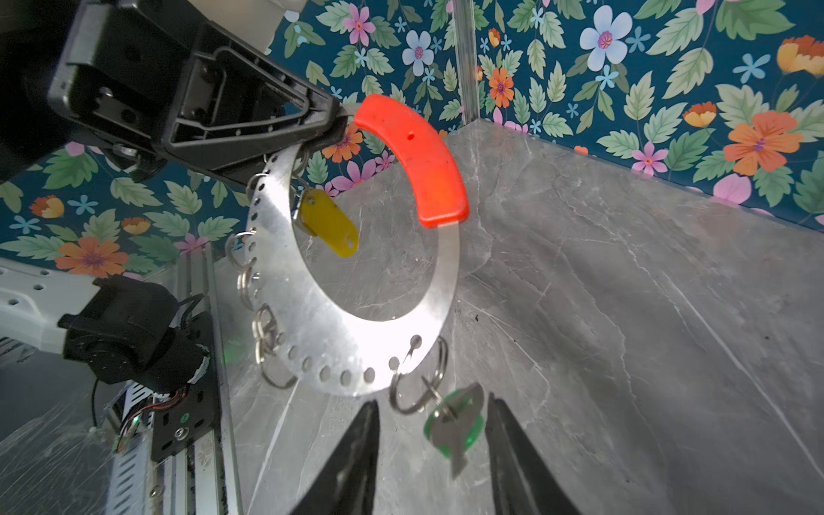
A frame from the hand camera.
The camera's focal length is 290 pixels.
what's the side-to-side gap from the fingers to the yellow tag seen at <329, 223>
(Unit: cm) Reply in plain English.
Taken left-right from the claw, the yellow tag seen at <329, 223> is located 5.6 centimetres left.
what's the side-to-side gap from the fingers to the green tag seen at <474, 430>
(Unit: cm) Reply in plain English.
Taken left-right from the claw, the green tag seen at <474, 430> is located 1.4 centimetres right.
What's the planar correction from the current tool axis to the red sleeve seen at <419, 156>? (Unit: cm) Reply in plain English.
Aligning the claw with the red sleeve seen at <419, 156> in the gripper frame takes 0.3 centimetres left and 6.9 centimetres up.
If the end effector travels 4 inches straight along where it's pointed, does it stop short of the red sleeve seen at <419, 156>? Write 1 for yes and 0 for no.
0
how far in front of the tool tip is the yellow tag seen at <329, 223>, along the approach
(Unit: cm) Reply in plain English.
The axial distance from the jaws to the yellow tag seen at <329, 223> is 9.2 centimetres.
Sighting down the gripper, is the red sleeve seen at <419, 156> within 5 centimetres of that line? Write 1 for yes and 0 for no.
0
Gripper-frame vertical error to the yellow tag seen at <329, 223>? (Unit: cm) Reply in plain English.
The gripper's vertical error to the yellow tag seen at <329, 223>, expressed in its own frame, is 2.5 centimetres up.
